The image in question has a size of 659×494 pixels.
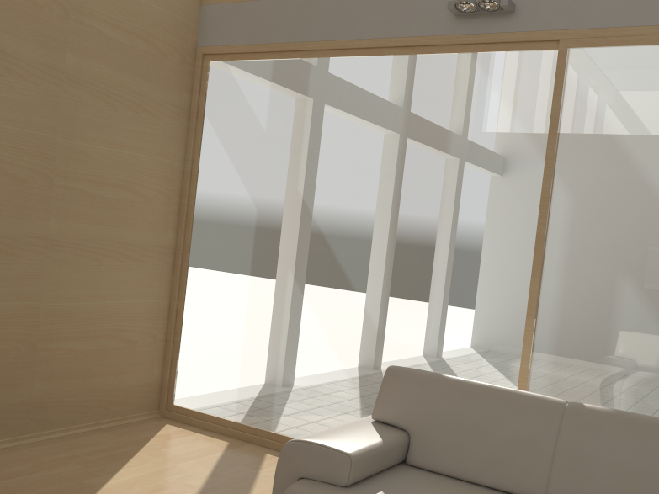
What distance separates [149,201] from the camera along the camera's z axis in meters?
5.20

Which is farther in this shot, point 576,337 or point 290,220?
point 290,220

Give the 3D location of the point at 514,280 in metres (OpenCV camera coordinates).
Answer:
(1.04, 0.19, 4.16)

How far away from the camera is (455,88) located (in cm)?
441

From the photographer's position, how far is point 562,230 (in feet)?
13.2

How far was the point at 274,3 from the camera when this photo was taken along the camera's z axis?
511 centimetres

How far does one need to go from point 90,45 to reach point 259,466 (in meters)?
2.79

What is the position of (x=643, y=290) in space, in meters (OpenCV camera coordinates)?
(1.61, 0.22, 3.78)

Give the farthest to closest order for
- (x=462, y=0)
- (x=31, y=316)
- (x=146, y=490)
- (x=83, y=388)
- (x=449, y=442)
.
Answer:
(x=83, y=388), (x=31, y=316), (x=462, y=0), (x=146, y=490), (x=449, y=442)

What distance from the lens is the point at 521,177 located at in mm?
4170

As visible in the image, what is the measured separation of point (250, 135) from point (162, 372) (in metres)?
1.84

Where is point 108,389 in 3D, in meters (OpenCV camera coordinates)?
(-1.49, 0.96, 5.05)

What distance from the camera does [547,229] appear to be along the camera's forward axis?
4.05 metres

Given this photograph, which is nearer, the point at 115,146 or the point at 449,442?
the point at 449,442

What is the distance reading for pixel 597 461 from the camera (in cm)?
300

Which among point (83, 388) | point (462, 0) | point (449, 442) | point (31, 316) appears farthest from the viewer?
point (83, 388)

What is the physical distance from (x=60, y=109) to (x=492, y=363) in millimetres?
2956

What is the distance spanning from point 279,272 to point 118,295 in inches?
43.0

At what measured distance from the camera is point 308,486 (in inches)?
119

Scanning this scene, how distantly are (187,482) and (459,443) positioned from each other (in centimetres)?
165

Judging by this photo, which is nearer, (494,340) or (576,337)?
(576,337)

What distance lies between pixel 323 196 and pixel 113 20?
5.67ft

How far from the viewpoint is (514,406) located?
128 inches
